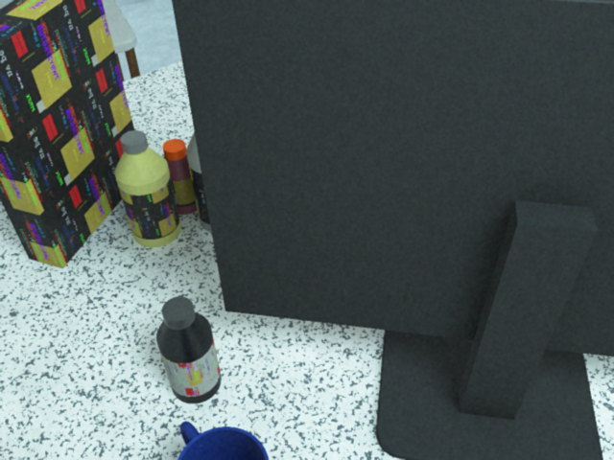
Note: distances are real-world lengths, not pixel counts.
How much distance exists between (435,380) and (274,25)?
42.6cm

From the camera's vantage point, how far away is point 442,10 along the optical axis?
0.375 metres

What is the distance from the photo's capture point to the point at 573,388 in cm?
65.6

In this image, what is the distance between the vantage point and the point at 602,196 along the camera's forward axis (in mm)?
453

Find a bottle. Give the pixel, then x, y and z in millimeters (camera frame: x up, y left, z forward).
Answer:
(179, 175), at (72, 168, 822)

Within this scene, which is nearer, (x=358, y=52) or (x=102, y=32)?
(x=358, y=52)

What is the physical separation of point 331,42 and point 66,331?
505 mm

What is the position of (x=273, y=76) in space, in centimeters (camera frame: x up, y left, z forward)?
(10.5, 2.3, 42.5)

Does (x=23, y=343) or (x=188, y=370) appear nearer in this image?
(x=188, y=370)

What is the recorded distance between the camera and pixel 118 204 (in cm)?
88.8

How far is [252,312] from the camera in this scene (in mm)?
618

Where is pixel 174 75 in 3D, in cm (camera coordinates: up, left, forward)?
(28.3, 24.3, 113.7)

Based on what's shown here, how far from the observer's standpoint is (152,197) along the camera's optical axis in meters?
0.768

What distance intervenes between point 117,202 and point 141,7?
2.309 m

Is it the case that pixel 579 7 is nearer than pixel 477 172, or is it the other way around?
pixel 579 7

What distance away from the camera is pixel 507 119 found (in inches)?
16.54

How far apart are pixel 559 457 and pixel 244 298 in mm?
342

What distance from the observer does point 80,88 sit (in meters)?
0.750
